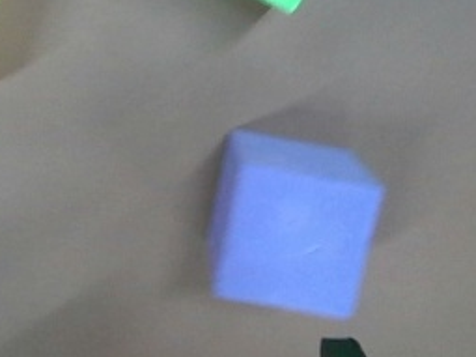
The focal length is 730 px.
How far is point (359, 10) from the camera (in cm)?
34.3
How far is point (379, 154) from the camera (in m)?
0.355
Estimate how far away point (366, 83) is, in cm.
34.9
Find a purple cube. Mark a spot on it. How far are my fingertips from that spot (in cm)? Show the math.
Where the fingertips would meet: at (107, 354), depth: about 16.4 cm
Purple cube: at (295, 225), depth: about 30.0 cm
Ahead = object depth - fingertip depth = 30.0 - 16.4 = 13.6 cm
Right of the fingertips: about 6.9 cm
Down from the fingertips: about -0.4 cm
Total distance = sqrt(ahead^2 + right^2 + down^2) = sqrt(13.6^2 + 6.9^2 + (-0.4)^2) = 15.3 cm
